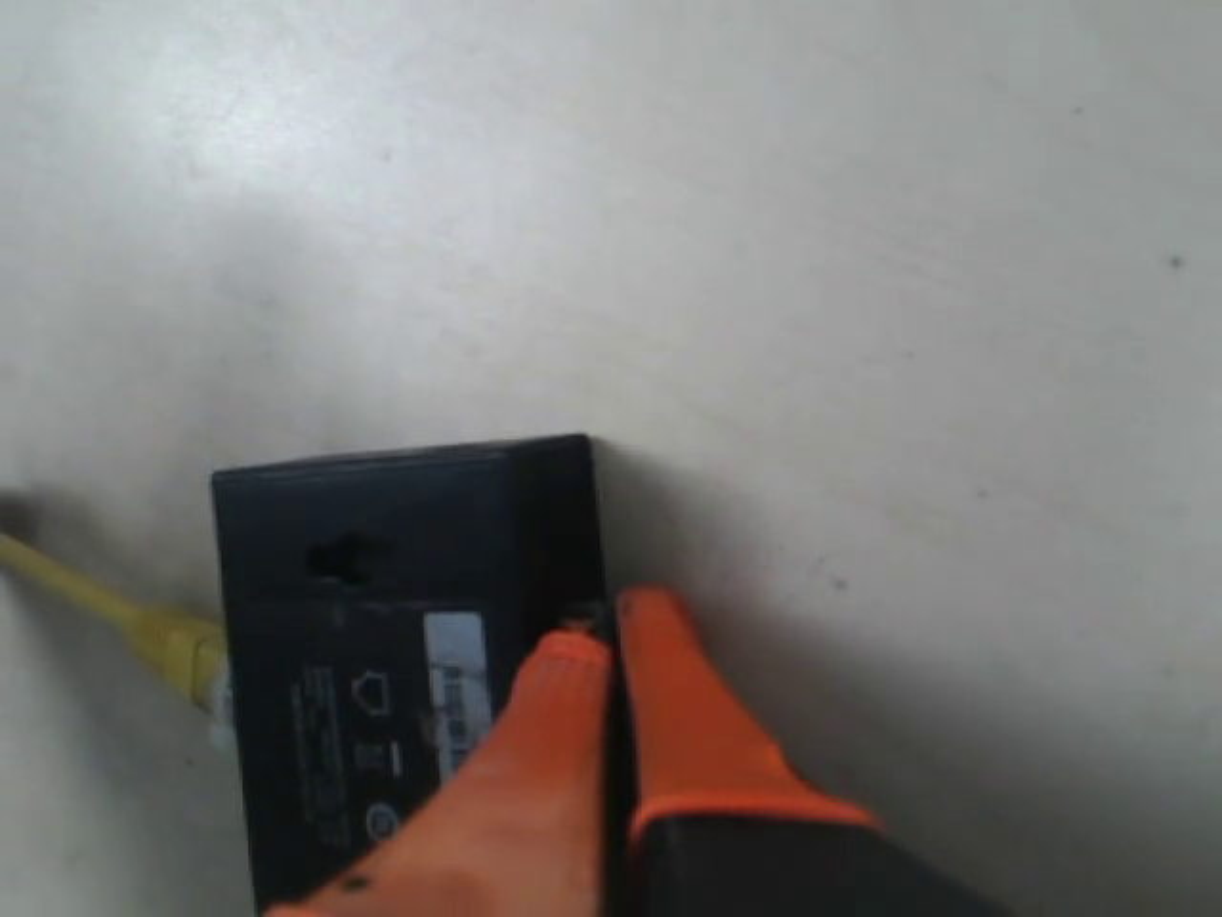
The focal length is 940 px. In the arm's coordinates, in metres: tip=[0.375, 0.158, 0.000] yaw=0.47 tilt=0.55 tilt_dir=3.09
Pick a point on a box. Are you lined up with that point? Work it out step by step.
Box: pixel (382, 633)
Going straight down, the gripper lands at: (693, 628)
Error right in the image ~ -0.023 m
Error up in the image ~ 0.007 m
Image right, in the arm's axes = (cos(yaw), sin(yaw)) = (cos(0.47), sin(0.47)) = (0.892, 0.453)
Image up, in the arm's axes = (-sin(yaw), cos(yaw)) = (-0.453, 0.892)
Move = error right * image right + error up * image up = -0.023 * (0.892, 0.453) + 0.007 * (-0.453, 0.892) = (-0.024, -0.004) m
Goal = tip + move = (0.375, 0.158) + (-0.024, -0.004) = (0.351, 0.154) m
Distance to move = sqrt((-0.024)**2 + (-0.004)**2) = 0.024 m
Lined up (within 0.02 m)? 0.024 >= 0.02, so no
